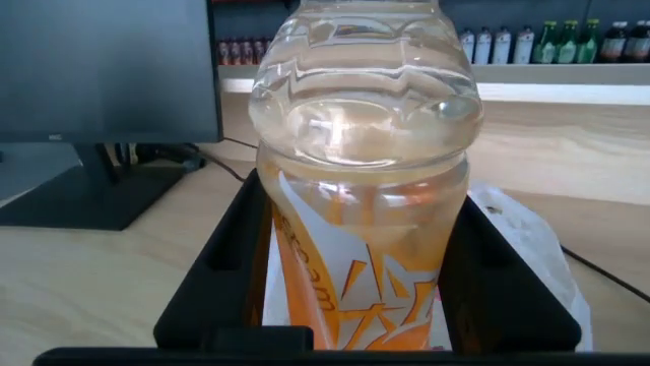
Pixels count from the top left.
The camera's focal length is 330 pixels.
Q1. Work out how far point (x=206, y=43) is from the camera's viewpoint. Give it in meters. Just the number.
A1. 0.419

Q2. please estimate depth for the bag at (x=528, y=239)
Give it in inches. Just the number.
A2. 12.2

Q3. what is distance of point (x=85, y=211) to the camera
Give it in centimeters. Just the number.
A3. 50.2

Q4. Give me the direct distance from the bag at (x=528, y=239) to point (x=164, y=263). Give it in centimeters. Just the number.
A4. 39.7

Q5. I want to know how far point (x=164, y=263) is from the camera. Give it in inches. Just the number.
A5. 15.9

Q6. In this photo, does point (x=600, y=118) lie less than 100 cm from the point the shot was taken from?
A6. yes

